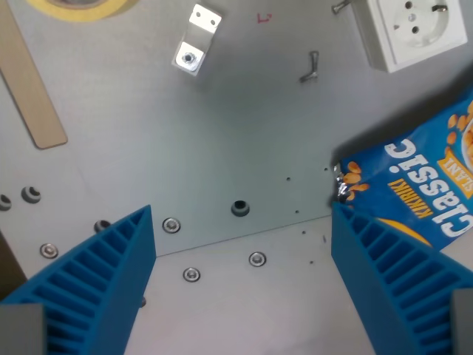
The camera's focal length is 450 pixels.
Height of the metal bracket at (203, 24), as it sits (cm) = 3.0
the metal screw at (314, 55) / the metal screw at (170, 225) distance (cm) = 21.1
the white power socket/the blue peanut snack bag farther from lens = blue peanut snack bag
